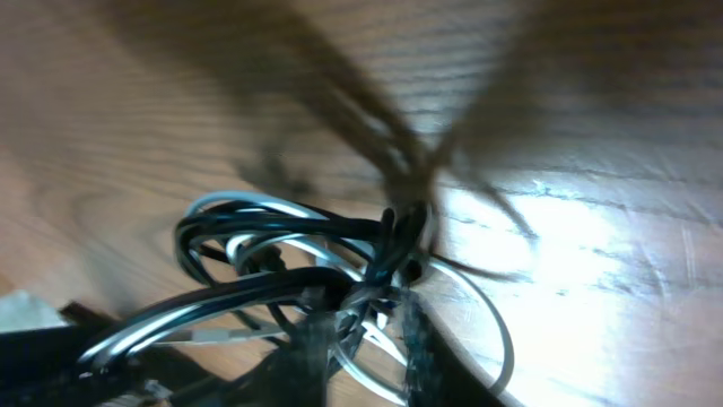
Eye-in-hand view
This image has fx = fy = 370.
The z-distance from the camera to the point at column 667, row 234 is 0.089 m.
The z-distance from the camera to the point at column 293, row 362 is 0.065 m.
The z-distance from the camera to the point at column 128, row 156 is 0.208 m.
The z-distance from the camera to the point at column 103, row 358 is 0.092 m.
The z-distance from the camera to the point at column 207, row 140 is 0.163 m.
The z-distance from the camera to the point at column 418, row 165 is 0.115 m.
